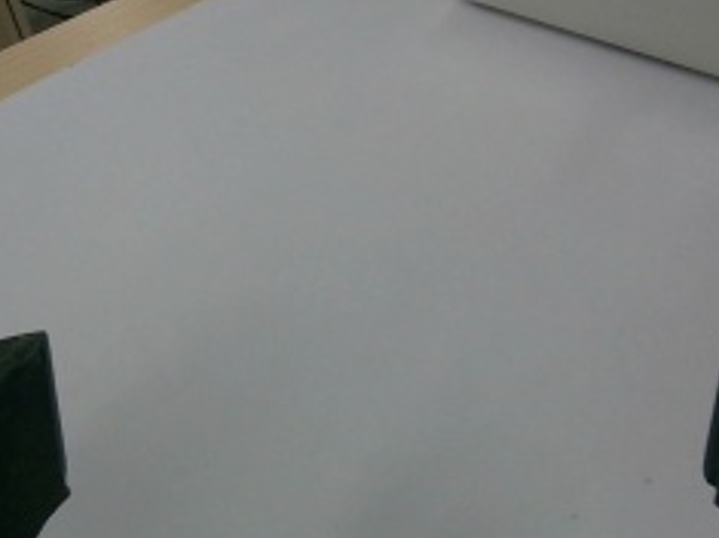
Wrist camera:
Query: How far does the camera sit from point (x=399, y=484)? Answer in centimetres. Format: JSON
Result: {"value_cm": 19.8}
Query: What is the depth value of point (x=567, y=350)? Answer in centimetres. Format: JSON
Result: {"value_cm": 23.5}
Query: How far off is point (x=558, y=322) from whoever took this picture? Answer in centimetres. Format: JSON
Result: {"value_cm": 24.3}
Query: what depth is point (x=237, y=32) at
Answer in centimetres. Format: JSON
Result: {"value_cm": 41.1}
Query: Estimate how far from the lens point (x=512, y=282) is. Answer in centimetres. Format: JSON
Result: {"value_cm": 25.7}
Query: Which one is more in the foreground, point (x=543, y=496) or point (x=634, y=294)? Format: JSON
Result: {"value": "point (x=543, y=496)"}
